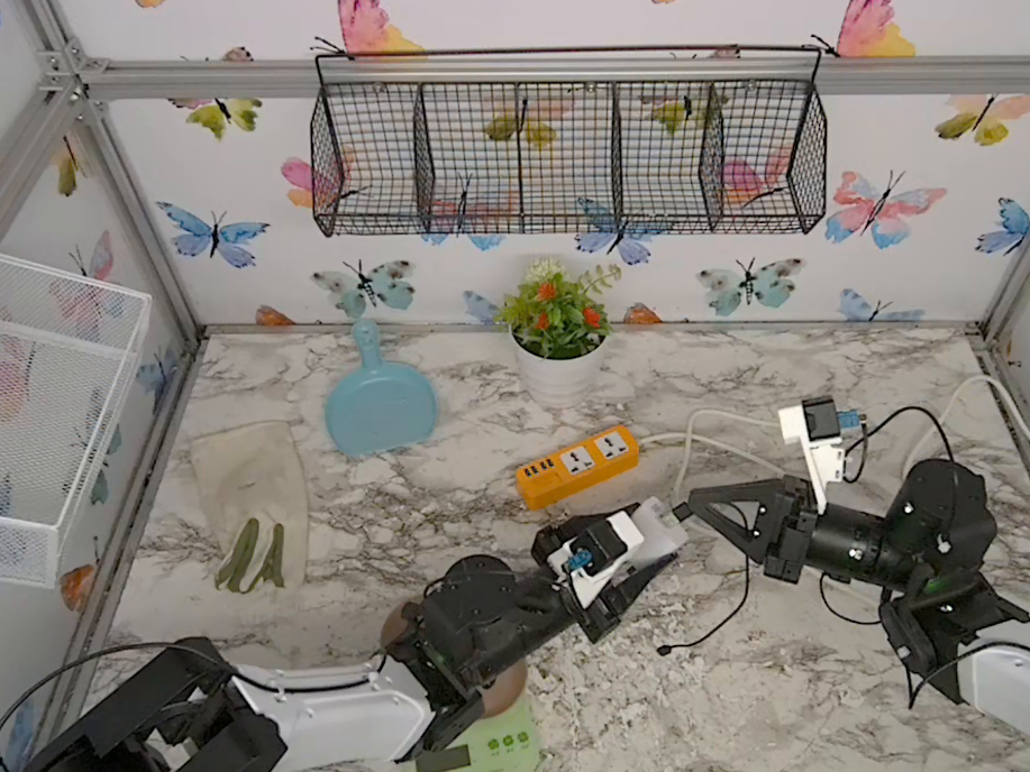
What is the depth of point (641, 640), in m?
0.932
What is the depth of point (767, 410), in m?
1.140
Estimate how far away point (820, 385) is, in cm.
117.2
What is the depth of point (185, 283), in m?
1.203
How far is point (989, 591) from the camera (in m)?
0.656
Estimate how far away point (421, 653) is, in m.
0.694
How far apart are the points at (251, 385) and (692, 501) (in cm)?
70.1
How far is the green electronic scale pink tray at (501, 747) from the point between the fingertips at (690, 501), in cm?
32.5
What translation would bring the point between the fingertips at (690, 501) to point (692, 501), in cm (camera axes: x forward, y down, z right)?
-0.4, 0.0, 0.1
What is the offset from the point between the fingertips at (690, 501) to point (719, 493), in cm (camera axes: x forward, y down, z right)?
-1.4, -0.8, 2.3
